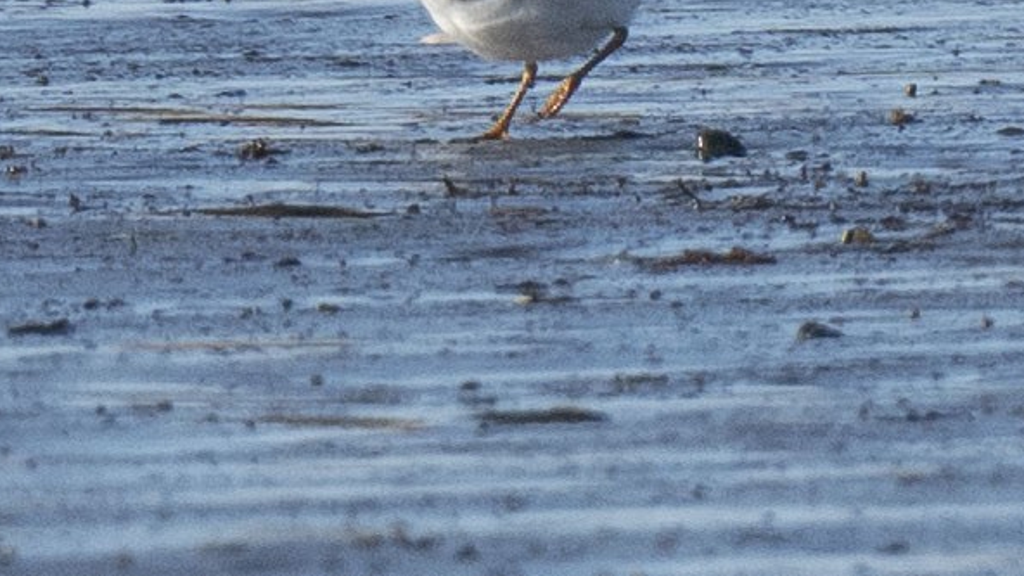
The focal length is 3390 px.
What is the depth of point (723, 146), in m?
7.445
